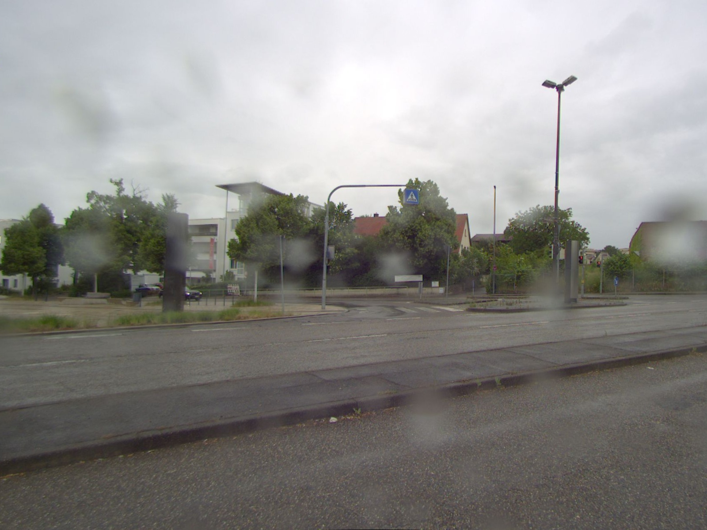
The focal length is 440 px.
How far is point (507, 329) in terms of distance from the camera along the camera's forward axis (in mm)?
10590

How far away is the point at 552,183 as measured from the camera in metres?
20.0

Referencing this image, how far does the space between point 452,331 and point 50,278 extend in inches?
3171

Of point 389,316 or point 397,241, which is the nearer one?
point 389,316

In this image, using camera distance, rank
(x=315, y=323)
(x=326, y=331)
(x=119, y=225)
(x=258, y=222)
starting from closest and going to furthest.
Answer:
(x=326, y=331)
(x=315, y=323)
(x=258, y=222)
(x=119, y=225)

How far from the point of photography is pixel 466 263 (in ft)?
166

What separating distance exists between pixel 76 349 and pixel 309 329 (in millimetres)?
4725

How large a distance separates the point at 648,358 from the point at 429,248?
35.4 m

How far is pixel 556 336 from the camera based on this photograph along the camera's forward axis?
9402 millimetres

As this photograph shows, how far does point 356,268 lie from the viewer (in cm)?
4817

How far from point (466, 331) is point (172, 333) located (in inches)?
269

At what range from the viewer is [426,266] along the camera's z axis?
44.6 metres

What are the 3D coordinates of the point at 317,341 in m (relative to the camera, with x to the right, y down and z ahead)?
(-0.72, 1.51, 8.99)

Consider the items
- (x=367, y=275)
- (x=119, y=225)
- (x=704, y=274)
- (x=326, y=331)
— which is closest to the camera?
(x=326, y=331)

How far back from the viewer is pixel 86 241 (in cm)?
3624

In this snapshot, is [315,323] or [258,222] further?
[258,222]

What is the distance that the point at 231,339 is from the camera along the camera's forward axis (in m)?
9.09

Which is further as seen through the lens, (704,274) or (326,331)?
(704,274)

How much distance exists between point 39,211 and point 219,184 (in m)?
26.6

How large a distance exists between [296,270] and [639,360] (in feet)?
148

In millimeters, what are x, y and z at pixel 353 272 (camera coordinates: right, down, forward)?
(67, 761, 47998)

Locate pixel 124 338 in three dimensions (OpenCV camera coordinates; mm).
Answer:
(-4645, 1453, 9151)

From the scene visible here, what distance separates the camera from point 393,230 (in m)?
43.2
